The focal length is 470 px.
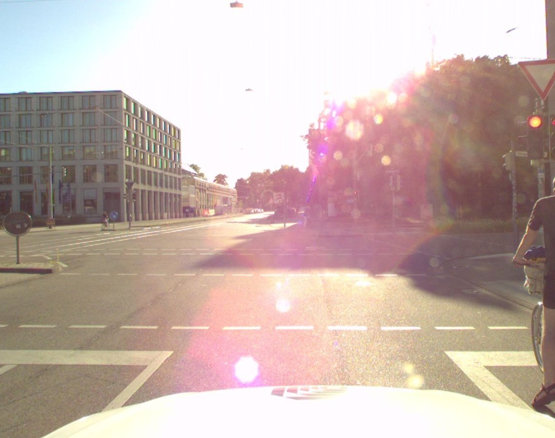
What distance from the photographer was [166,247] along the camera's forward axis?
64.0 ft

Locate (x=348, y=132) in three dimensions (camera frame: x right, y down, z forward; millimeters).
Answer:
(7164, -8472, 46244)

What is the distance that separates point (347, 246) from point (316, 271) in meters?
7.32

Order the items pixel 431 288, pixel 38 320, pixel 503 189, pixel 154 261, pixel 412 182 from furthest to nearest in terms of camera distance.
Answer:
pixel 412 182
pixel 503 189
pixel 154 261
pixel 431 288
pixel 38 320

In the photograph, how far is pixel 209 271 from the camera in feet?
39.9

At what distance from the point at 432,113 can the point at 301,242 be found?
81.2 feet

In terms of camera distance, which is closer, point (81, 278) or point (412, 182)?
point (81, 278)

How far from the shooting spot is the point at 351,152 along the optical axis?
145 feet

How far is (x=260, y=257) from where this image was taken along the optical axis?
15.5 m

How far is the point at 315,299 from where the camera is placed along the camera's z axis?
8178mm

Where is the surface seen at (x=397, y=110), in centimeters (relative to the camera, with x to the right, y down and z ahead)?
(1122, -991, 4283)

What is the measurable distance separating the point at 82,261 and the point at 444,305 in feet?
36.8

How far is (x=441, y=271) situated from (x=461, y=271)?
498 mm

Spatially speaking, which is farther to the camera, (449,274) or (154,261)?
(154,261)

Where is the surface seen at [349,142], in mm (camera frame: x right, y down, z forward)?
(6914, -7093, 43837)

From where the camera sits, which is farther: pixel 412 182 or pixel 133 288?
pixel 412 182

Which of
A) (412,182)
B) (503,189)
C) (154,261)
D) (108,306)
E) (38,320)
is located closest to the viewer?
(38,320)

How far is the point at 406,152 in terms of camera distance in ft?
139

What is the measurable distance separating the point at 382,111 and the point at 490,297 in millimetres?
37617

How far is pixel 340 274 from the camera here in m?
11.3

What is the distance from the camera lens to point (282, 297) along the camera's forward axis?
331 inches

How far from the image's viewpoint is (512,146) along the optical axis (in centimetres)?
3925

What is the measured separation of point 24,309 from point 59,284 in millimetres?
2379
